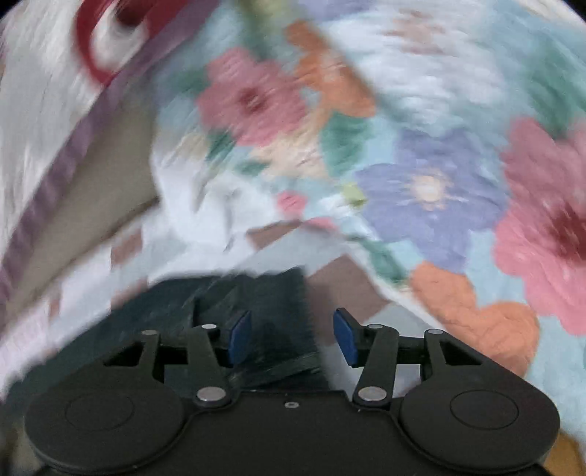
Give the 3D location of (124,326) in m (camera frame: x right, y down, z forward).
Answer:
(-0.187, 0.080, 0.258)

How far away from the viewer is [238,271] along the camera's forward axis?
0.28 meters

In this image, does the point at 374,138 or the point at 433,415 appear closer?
the point at 433,415

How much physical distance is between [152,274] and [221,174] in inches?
6.46

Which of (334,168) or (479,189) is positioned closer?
(479,189)

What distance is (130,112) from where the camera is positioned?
0.32 meters

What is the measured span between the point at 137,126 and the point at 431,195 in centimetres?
41.2

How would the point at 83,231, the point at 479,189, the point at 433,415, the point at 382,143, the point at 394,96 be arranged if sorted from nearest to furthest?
the point at 433,415
the point at 479,189
the point at 394,96
the point at 382,143
the point at 83,231

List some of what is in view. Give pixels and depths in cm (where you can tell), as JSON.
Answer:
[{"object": "jeans", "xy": [271, 293]}, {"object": "flower quilt", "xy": [421, 164], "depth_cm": 22.1}]

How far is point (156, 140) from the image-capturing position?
350mm

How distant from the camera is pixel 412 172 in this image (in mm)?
228

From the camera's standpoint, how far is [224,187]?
345 mm

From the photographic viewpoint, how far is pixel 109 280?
0.33 metres

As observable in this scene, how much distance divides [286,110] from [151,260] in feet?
0.92

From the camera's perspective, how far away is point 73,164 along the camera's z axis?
0.30 metres

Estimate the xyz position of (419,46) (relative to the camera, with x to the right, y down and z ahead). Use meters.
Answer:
(0.110, -0.177, 0.163)

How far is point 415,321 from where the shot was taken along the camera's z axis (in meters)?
0.19

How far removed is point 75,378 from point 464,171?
0.862ft
